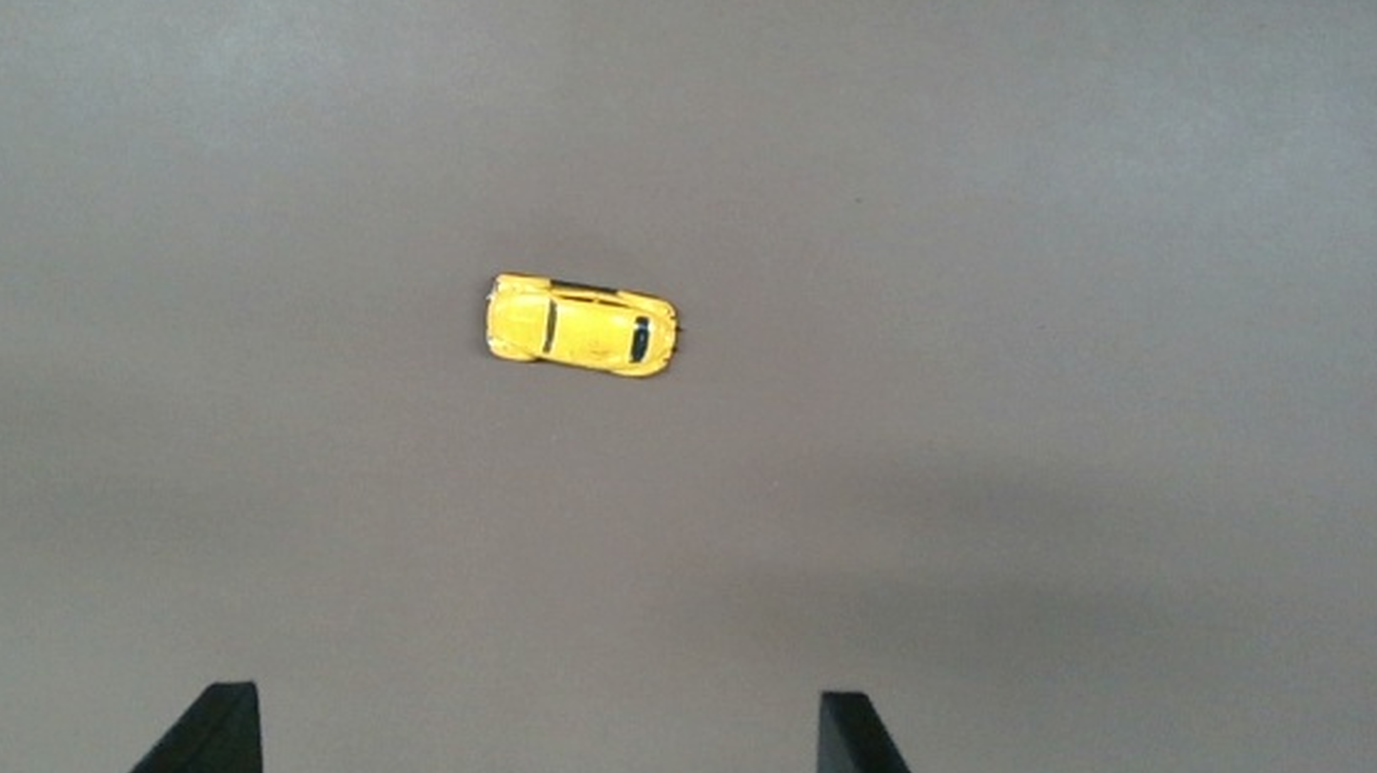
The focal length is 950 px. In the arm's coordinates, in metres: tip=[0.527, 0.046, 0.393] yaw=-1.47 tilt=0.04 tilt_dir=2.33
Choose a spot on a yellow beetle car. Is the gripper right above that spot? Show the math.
Yellow beetle car: pixel (607, 330)
Where the gripper would land: (606, 372)
Error right in the picture ≈ 0.002 m
Error up in the picture ≈ 0.028 m
Picture right, in the arm's axes = (cos(yaw), sin(yaw)) = (cos(-1.47), sin(-1.47)) = (0.101, -0.995)
Picture up, in the arm's axes = (-sin(yaw), cos(yaw)) = (0.995, 0.101)
Move = error right * picture right + error up * picture up = 0.002 * (0.101, -0.995) + 0.028 * (0.995, 0.101) = (0.028, 0.001) m
Goal = tip + move = (0.527, 0.046) + (0.028, 0.001) = (0.555, 0.047) m
Distance to move = sqrt(0.028^2 + 0.001^2) = 0.028 m
Lined up (within 0.02 m)? 0.028 >= 0.02, so no
